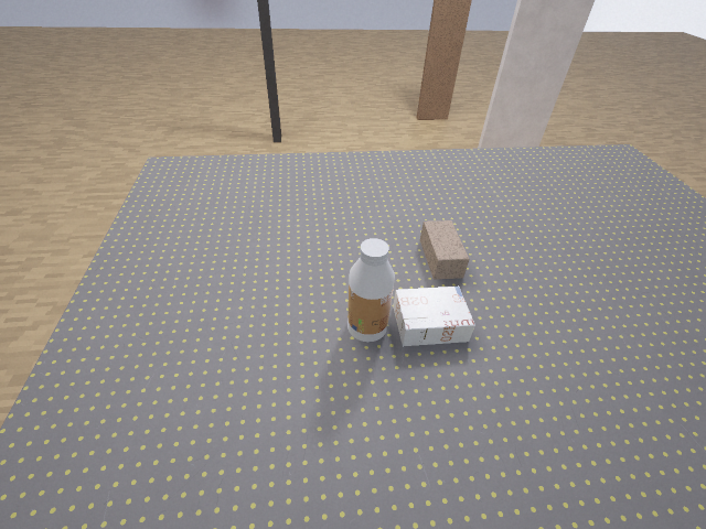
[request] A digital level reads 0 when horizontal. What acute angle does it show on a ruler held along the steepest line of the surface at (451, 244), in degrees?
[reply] 0
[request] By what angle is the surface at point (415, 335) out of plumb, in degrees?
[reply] 0
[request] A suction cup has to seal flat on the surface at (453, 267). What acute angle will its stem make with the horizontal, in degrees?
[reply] 0
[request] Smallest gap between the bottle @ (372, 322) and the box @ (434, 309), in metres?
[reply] 0.013
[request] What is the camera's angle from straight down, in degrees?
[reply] 47
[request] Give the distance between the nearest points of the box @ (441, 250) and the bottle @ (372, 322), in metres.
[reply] 0.105
